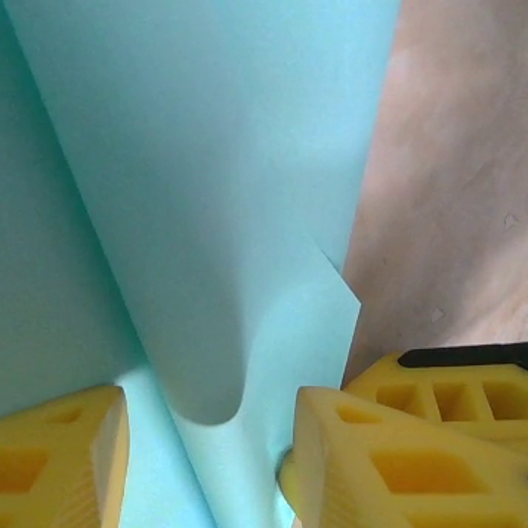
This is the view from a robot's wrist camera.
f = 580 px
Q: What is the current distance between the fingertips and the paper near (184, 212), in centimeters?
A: Roughly 3.8 cm
